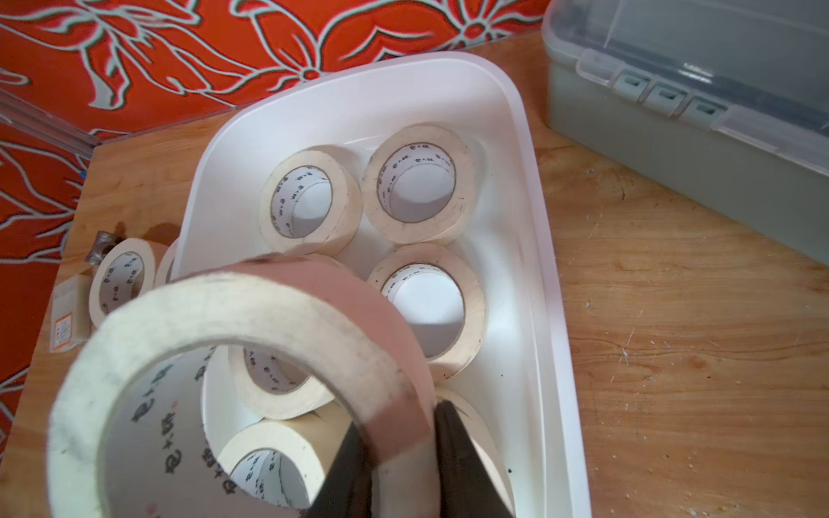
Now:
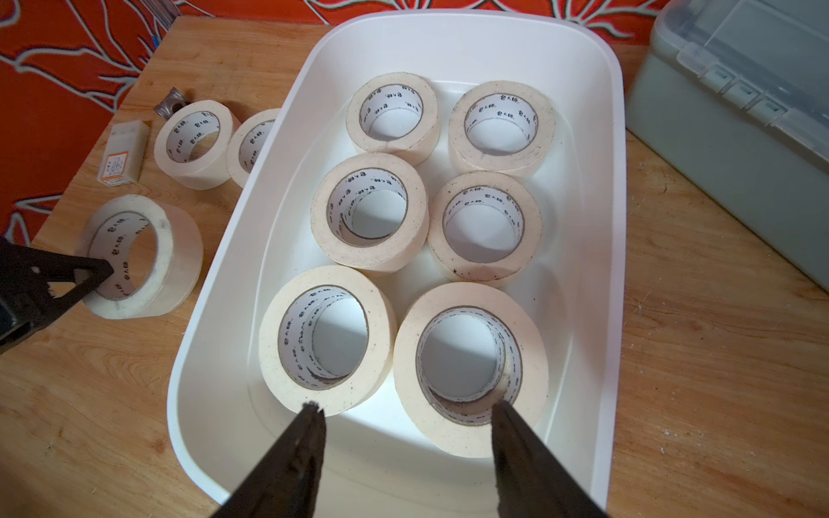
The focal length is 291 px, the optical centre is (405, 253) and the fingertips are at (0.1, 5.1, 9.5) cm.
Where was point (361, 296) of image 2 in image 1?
[294, 457]
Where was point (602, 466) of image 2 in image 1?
out of view
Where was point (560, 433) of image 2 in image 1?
out of view
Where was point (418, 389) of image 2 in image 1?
out of view
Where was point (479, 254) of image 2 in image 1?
[433, 340]
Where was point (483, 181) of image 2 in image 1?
[410, 259]
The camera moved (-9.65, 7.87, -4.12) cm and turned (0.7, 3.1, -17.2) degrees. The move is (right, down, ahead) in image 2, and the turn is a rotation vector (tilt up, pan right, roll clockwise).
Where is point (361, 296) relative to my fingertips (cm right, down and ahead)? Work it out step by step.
In image 1: (294, 457)
Lens distortion: small
Corrected for the turn = (294, 457) rotated by (-0.7, -3.1, 17.2) degrees = (216, 422)
Disparity in x = 216 − 361 = -145 px
Pixels from centre = 216 − 405 = -189 px
Depth = (focal length × move right − pixels from centre × move ahead) / disparity = (291 × (-9.65) − (-189) × (-4.12)) / (-145) = (-2808.15 − 778.68) / (-145) = -3586.83 / (-145) = 24.7 cm
Right of the camera ≈ -3.8 cm
Down from the camera ≈ 3.4 cm
Offset = (right, down, depth) − fingertips = (-3.8, 3.4, 24.7) − (0.1, 5.1, 9.5) = (-3.9, -1.7, 15.2) cm
Would closing now pinch that exact spot? no
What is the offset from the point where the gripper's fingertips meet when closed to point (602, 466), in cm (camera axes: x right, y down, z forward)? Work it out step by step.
In image 1: out of view, so can't triangulate
Estimated depth ≈ 17.9 cm
Right of the camera ≈ 12.2 cm
Down from the camera ≈ 12.3 cm
Offset = (right, down, depth) − fingertips = (12.2, 12.3, 17.9) − (0.1, 5.1, 9.5) = (12.1, 7.2, 8.4) cm
Would closing now pinch that exact spot? no
